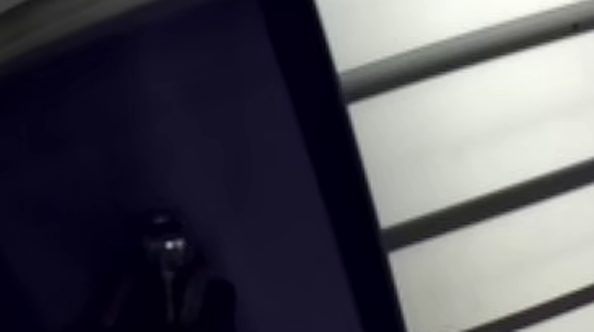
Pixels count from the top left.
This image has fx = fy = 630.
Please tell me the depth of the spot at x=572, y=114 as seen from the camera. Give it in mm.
Roughly 175 millimetres.
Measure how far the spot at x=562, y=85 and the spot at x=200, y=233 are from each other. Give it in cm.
Looks like 11.4 centimetres.
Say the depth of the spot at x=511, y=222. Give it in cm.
Its depth is about 18.9 centimetres.
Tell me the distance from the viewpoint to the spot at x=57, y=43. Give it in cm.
14.6 centimetres.
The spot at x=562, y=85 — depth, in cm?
Estimated at 17.2 centimetres.
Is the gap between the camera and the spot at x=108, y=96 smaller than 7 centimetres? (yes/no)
no
